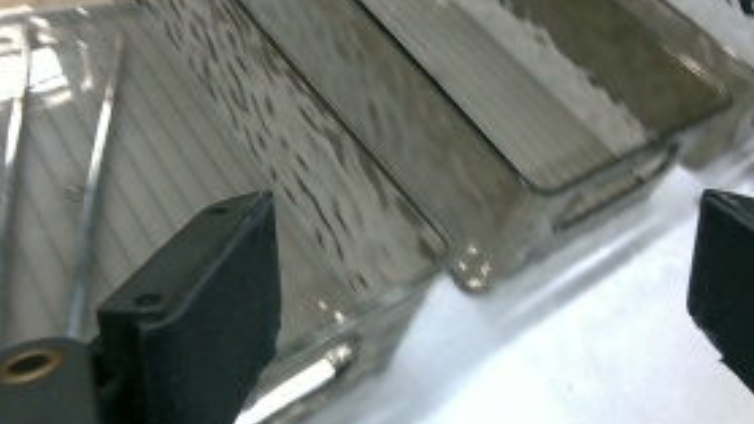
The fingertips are 13.7 cm off the table.
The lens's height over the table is 22.2 cm.
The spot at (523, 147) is 0.0 cm above the table.
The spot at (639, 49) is 6.3 cm above the table.
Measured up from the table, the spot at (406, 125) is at 4.5 cm.
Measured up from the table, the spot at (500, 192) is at 6.4 cm.
